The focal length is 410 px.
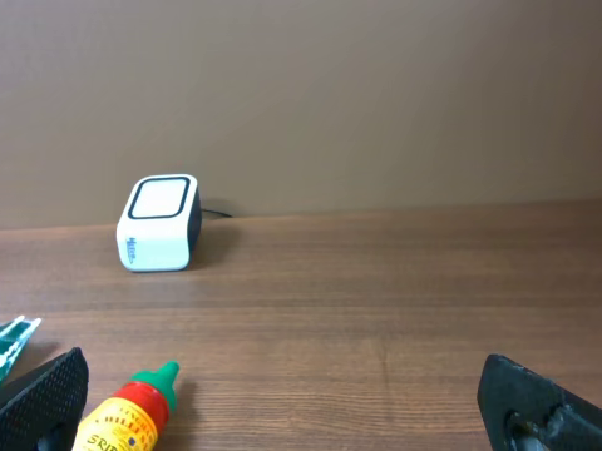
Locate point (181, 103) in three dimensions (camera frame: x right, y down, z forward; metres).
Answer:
(-0.170, -0.174, 0.570)

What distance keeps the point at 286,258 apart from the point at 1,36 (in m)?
0.488

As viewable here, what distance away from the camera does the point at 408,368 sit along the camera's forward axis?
1.121ft

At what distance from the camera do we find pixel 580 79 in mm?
559

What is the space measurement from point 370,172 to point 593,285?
307mm

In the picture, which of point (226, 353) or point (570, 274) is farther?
point (570, 274)

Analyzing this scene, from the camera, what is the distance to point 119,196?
63.2 cm

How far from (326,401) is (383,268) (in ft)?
0.680

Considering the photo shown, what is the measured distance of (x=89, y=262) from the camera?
1.761ft

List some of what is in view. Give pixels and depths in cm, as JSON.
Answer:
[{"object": "plain tan wall", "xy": [413, 87], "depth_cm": 56.3}]

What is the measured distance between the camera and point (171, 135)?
59.1 centimetres

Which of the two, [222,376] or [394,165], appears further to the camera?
[394,165]

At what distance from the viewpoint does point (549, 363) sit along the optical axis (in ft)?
1.118

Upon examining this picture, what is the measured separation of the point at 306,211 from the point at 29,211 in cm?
45.3

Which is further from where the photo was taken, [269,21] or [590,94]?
[590,94]

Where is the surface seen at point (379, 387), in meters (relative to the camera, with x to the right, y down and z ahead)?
(0.062, 0.129, 0.325)

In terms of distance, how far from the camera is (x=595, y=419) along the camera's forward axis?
66 millimetres

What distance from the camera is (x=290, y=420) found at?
301mm
